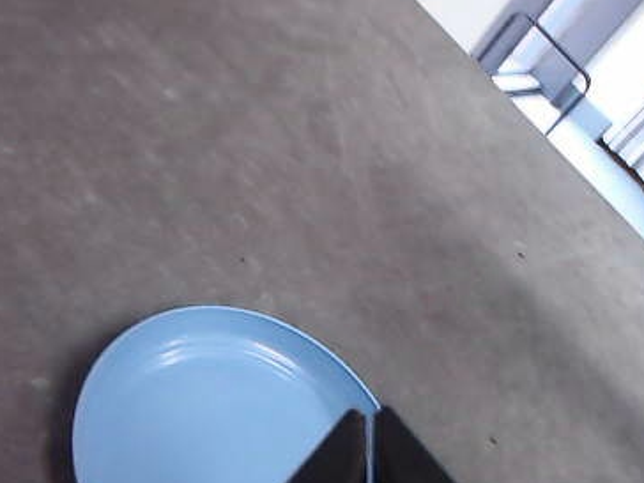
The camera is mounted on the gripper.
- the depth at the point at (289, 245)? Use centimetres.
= 62.4
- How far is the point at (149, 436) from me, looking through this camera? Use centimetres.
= 43.6
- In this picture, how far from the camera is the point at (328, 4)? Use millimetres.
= 981
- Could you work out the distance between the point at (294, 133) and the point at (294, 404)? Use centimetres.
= 30.8
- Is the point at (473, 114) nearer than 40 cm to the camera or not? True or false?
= false
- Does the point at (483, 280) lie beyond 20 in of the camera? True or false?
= true
